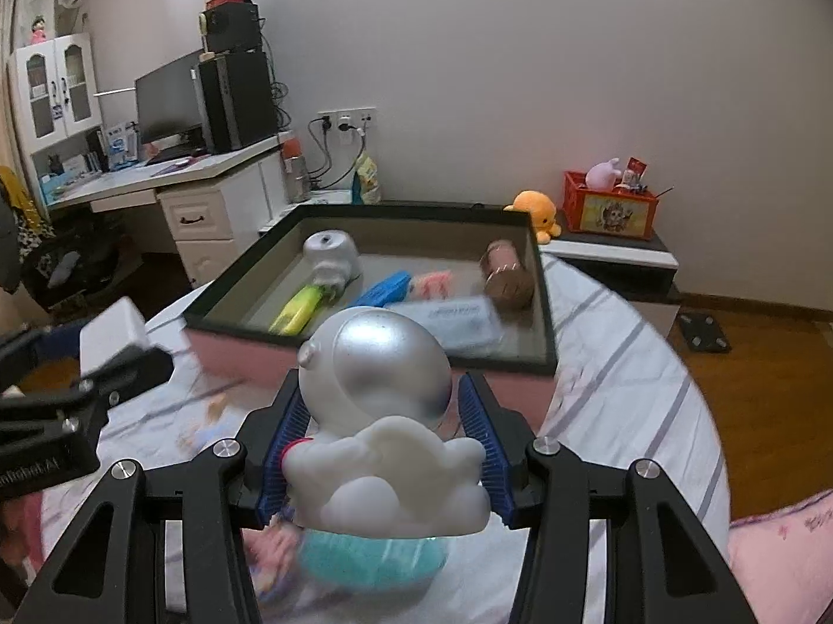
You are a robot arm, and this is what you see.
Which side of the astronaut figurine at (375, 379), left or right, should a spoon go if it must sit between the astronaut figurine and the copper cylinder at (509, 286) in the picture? right
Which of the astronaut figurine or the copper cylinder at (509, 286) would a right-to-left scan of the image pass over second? the astronaut figurine
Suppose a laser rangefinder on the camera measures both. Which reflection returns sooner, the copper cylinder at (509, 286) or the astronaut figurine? the astronaut figurine
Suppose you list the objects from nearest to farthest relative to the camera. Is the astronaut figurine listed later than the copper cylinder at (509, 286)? no
